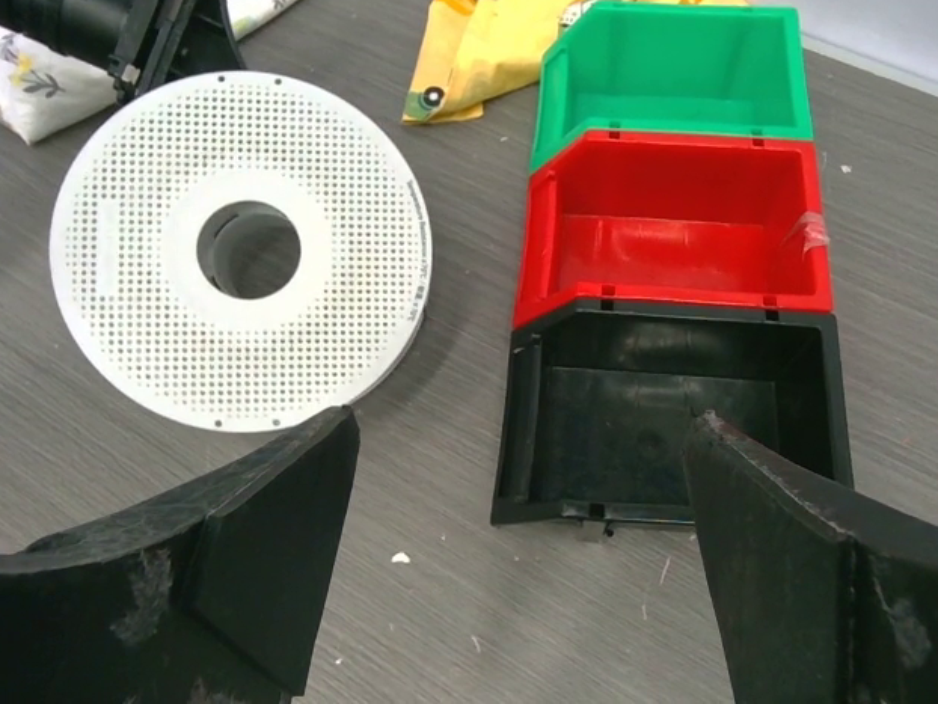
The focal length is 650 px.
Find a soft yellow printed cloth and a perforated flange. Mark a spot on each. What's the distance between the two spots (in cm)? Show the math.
Soft yellow printed cloth: pixel (496, 18), depth ≈ 55.0 cm
Perforated flange: pixel (243, 145), depth ≈ 33.5 cm
Offset across the image ≈ 21.2 cm
Depth offset = 55.0 − 33.5 = 21.5 cm
Total distance = √(offset across the image² + depth offset²) = √(21.2² + 21.5²) = 30.2 cm
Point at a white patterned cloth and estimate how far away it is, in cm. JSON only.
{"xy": [38, 89], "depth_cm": 49.6}
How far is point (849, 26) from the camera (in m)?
0.547
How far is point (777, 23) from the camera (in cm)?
45.0
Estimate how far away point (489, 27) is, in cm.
53.8
